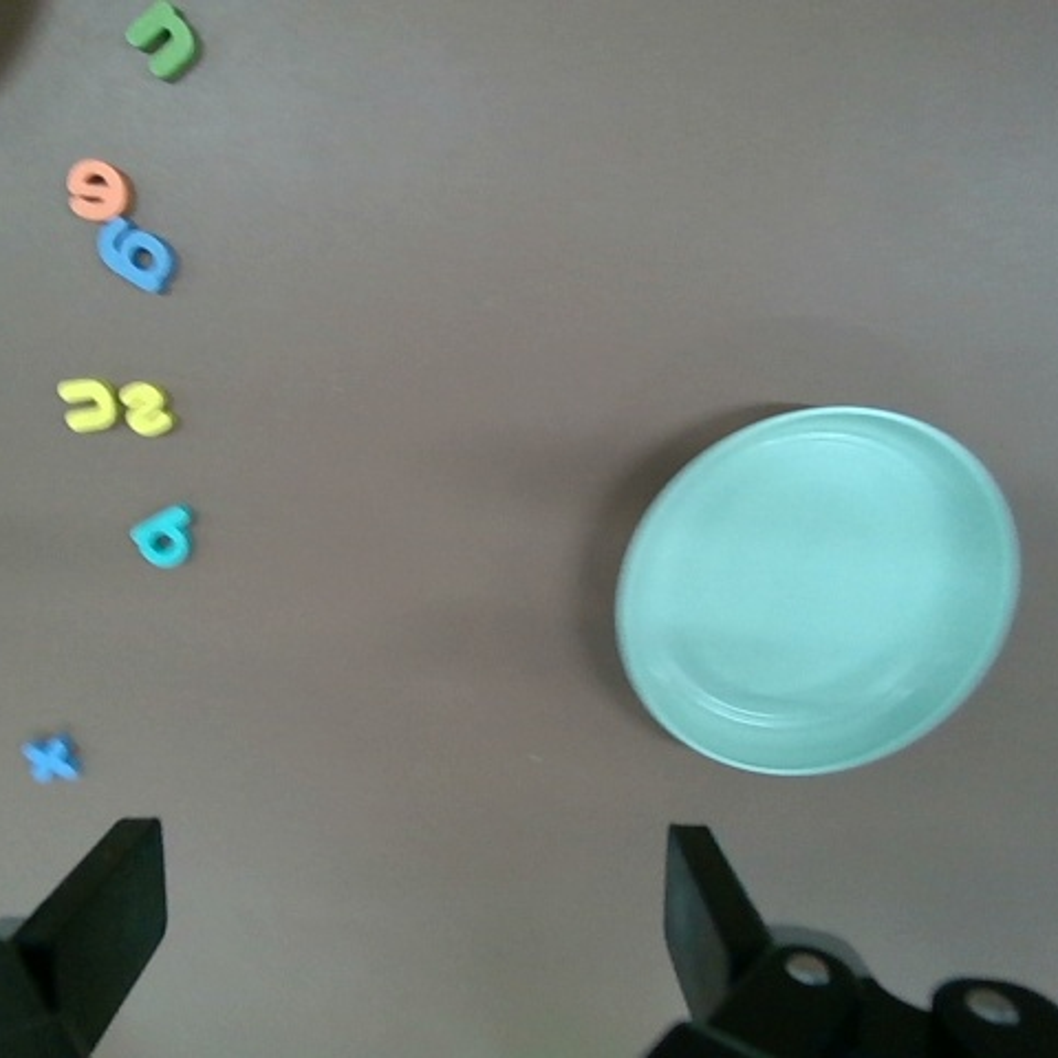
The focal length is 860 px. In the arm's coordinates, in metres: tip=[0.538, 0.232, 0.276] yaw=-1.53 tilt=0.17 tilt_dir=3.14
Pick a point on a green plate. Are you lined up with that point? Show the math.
Green plate: at (818, 587)
Where the gripper would land: (455, 493)
Gap right in the picture ≈ 0.189 m
Gap up in the picture ≈ -0.053 m
Picture right, in the arm's axes = (cos(yaw), sin(yaw)) = (cos(-1.53), sin(-1.53)) = (0.041, -0.999)
Picture up, in the arm's axes = (-sin(yaw), cos(yaw)) = (0.999, 0.041)
Move = gap right · picture right + gap up · picture up = 0.189 · (0.041, -0.999) + (-0.053) · (0.999, 0.041) = (-0.045, -0.191) m
New position = tip + move = (0.538, 0.232) + (-0.045, -0.191) = (0.493, 0.041) m
Length of the move = √((-0.045)² + (-0.191)²) = 0.196 m
Lined up (within 0.02 m)? 0.196 ≥ 0.02, so no
